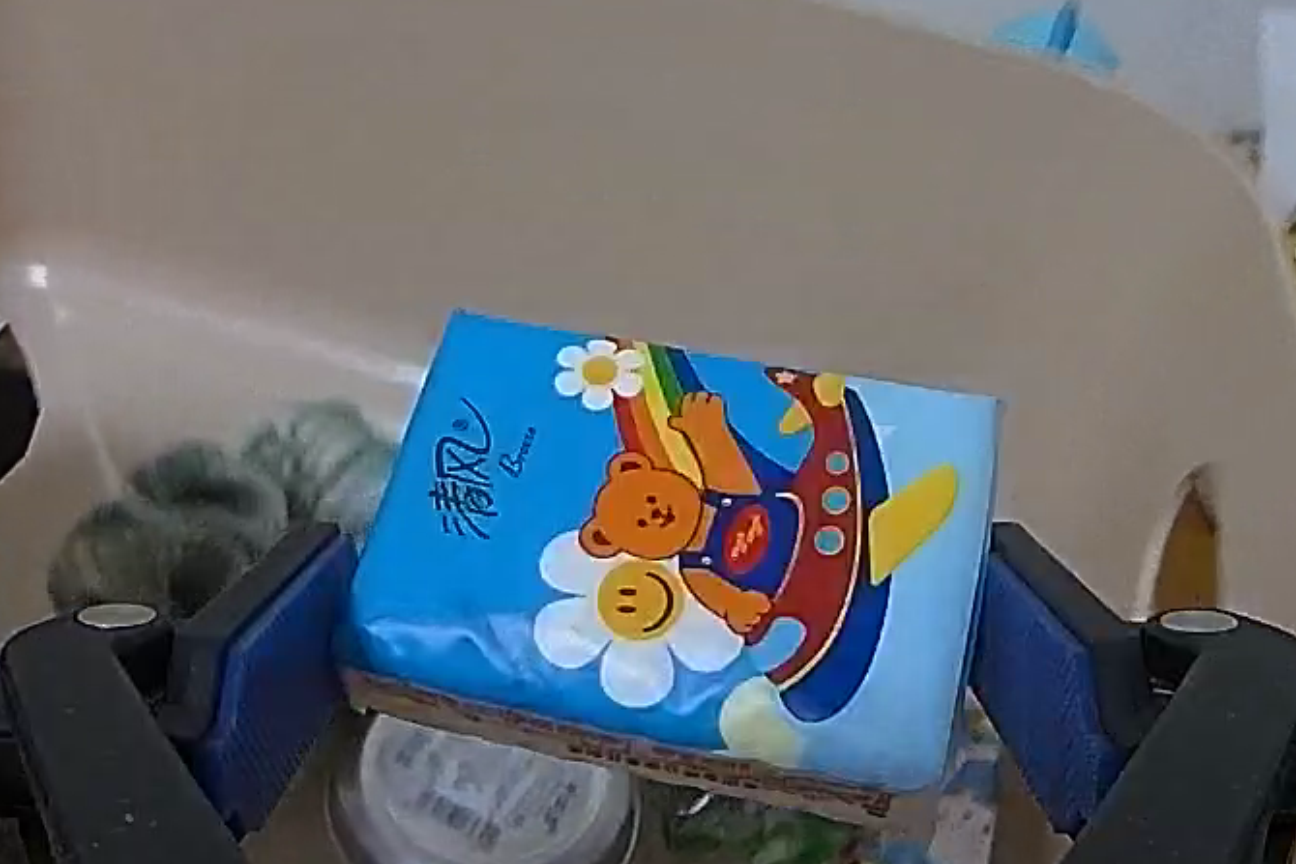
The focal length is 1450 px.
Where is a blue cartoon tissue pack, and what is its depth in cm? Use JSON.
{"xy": [676, 544], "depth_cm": 13.1}
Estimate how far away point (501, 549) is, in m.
0.131
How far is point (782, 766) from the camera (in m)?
0.118
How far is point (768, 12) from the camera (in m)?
0.268
